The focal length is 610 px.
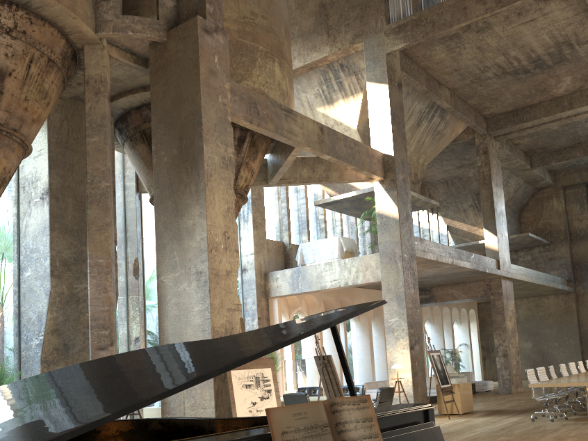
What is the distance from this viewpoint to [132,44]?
388 inches

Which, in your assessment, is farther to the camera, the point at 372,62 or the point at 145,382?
the point at 372,62

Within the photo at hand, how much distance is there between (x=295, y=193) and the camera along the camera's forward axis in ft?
193

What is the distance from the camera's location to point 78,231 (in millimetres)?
10979

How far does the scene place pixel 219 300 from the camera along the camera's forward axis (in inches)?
331

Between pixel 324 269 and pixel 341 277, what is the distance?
599mm

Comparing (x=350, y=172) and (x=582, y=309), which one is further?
(x=582, y=309)

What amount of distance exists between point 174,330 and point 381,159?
7915 mm

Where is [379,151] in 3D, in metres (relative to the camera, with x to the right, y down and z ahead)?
(2.09, -1.66, 15.09)

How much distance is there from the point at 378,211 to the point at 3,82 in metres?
8.75

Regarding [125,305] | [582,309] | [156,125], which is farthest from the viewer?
[125,305]

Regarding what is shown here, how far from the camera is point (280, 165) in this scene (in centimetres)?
1360

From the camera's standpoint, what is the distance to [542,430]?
1015 cm

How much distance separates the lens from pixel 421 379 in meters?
14.0

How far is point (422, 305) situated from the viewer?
22218 mm

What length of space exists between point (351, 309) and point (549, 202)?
29.0 meters

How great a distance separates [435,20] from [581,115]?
8104 millimetres

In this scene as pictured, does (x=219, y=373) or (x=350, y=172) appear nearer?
(x=219, y=373)

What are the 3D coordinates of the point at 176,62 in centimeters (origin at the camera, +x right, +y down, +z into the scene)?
(-172, -229, 939)

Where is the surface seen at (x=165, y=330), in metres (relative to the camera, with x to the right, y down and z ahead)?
(-1.85, 1.58, 8.75)

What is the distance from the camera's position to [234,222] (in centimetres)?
897

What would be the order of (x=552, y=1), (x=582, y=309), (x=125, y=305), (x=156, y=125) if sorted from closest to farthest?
(x=156, y=125) → (x=552, y=1) → (x=582, y=309) → (x=125, y=305)

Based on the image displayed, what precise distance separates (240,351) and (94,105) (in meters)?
8.54
